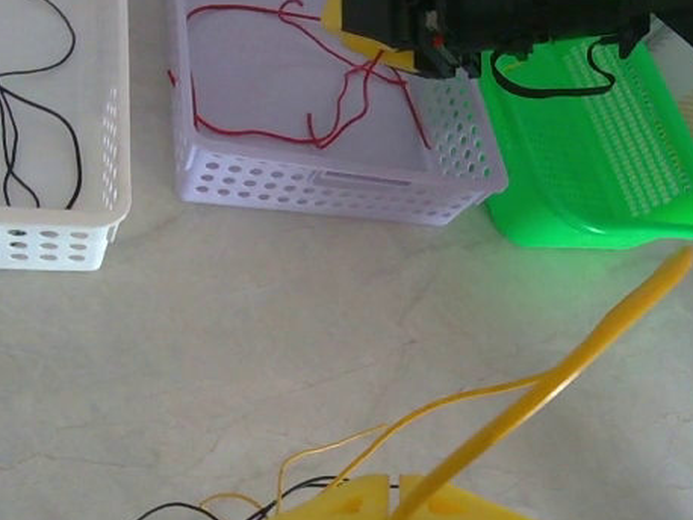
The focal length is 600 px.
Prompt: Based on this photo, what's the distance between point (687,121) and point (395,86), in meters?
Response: It's about 0.502 m.

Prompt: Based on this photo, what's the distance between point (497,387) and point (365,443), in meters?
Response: It's about 0.130 m.

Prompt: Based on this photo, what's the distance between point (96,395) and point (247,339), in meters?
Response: It's about 0.100 m.

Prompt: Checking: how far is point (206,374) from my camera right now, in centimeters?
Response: The depth is 38.7 cm.

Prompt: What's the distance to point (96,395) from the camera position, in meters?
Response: The camera is 0.355 m from point (96,395).

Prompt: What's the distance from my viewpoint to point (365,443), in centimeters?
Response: I'd estimate 40.8 cm.

